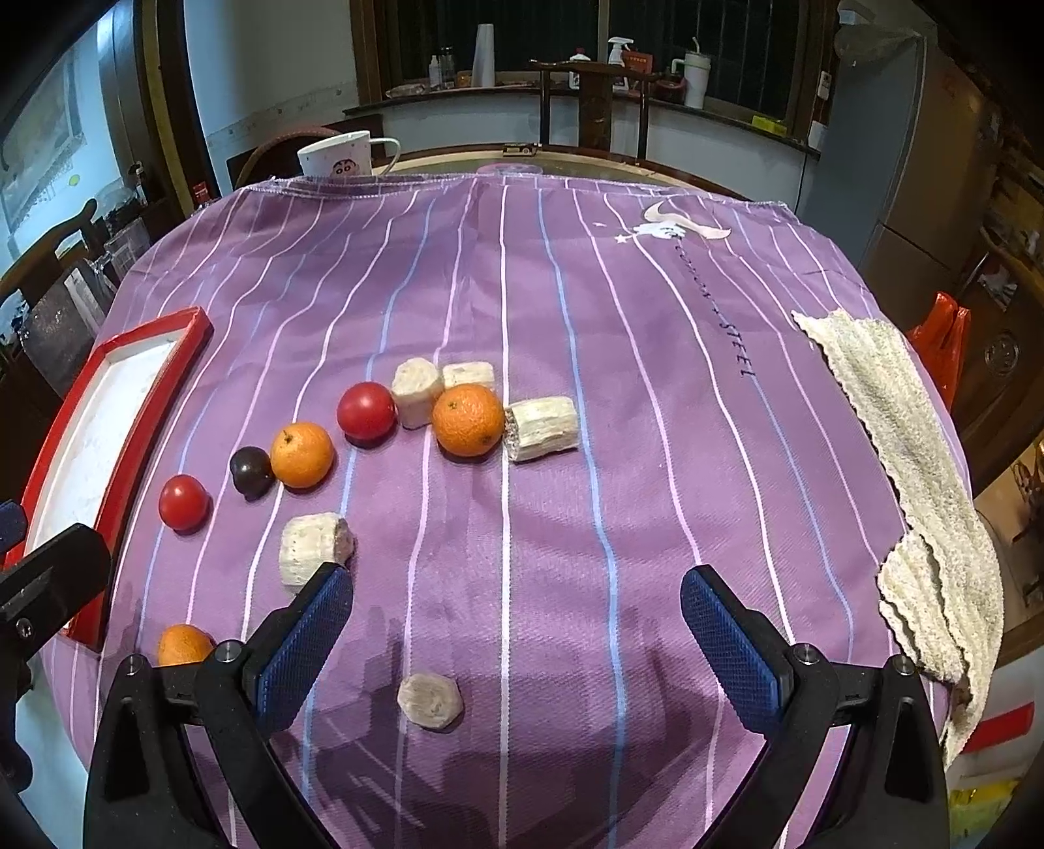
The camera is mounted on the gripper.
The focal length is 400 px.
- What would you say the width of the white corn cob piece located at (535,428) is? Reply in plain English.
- To grasp the white corn cob piece located at (535,428), the gripper must open about 1.4 inches.
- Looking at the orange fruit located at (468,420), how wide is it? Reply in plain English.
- Edge to edge, the orange fruit located at (468,420) spans 1.4 inches.
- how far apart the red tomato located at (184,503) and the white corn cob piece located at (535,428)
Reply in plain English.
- As the crow flies, the red tomato located at (184,503) to the white corn cob piece located at (535,428) is 7.8 inches.
